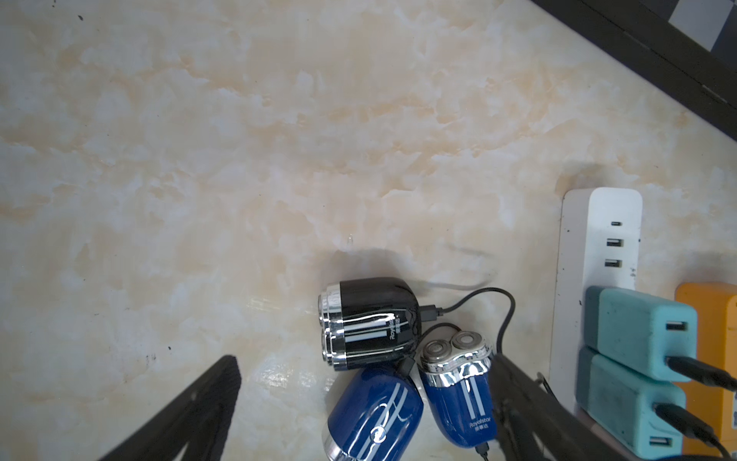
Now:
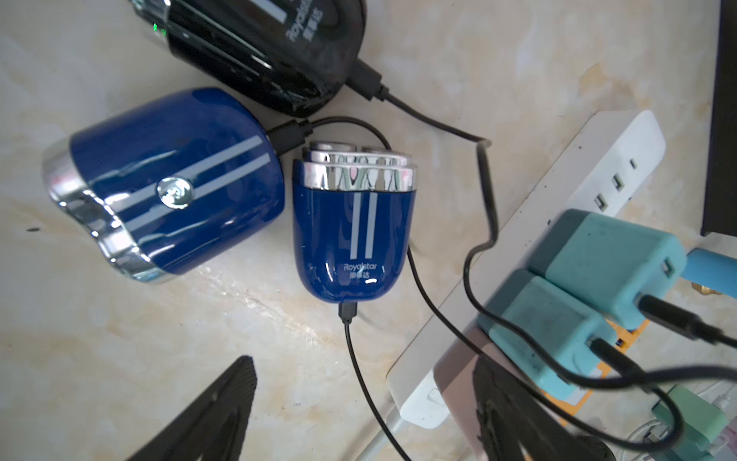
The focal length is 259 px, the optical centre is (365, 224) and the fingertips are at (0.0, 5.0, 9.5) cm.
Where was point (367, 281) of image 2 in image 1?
[489, 428]
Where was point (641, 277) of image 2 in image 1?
[657, 346]
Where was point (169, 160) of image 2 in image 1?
[369, 421]
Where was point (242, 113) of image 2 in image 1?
[386, 375]
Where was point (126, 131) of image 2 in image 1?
[346, 415]
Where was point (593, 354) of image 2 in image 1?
[661, 419]
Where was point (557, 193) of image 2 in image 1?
[573, 275]
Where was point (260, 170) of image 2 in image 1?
[407, 398]
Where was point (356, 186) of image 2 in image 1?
[460, 377]
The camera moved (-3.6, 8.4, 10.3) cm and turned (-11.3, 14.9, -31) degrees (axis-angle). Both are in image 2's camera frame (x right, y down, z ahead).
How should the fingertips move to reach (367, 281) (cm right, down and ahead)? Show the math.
Match in image 1: (489, 428)
Lens distortion: small, but non-square pixels can throw off triangulation
Depth ≈ 11.3 cm
Right of the camera ≈ 0.1 cm
Down from the camera ≈ 2.3 cm
Offset = (right, down, depth) - fingertips = (0.1, 2.3, 11.3) - (0.0, 5.0, 9.5) = (0.1, -2.7, 1.8) cm
Between the fingers? no
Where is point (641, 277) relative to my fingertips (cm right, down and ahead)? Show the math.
Match in image 1: (657, 346)
Lens distortion: small
Corrected for the turn = (657, 346) rotated by (11.3, -14.9, 31) degrees = (460, 357)
Parallax in x = 460 - 641 = -181 px
Pixels from centre = 460 - 365 = 95 px
Depth = (focal length * move right - pixels from centre * move ahead) / parallax = (259 * (-3.6) - 95 * 10.3) / (-181) = (-932.4 - 978.5) / (-181) = -1910.9 / (-181) = 10.6 cm
Right of the camera ≈ 11.4 cm
Down from the camera ≈ 2.0 cm
Offset = (right, down, depth) - fingertips = (11.4, 2.0, 10.6) - (0.0, 5.0, 9.5) = (11.4, -3.0, 1.1) cm
Between the fingers? no
